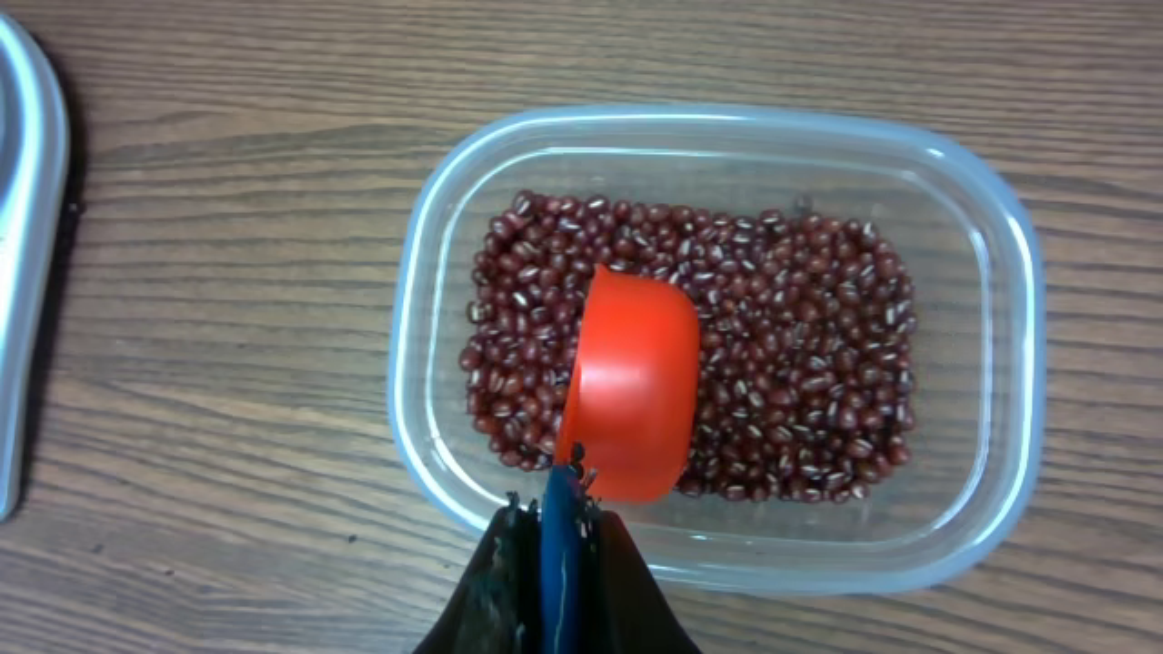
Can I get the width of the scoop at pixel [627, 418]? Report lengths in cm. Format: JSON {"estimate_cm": 3.1}
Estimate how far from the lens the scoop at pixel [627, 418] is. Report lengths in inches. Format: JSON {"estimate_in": 5.4}
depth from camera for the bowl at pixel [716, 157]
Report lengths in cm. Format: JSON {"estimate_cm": 15.7}
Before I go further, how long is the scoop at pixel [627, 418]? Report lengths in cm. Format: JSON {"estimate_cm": 5.6}
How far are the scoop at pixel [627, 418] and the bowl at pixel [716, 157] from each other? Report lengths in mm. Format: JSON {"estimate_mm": 74}
